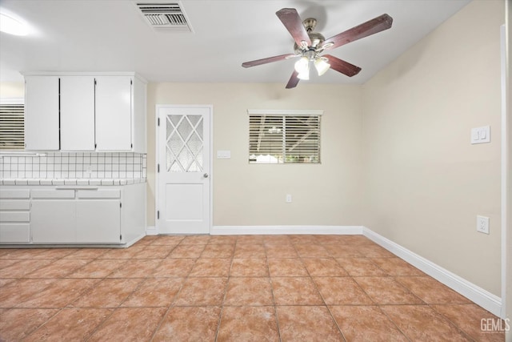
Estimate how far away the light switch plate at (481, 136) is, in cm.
161.4
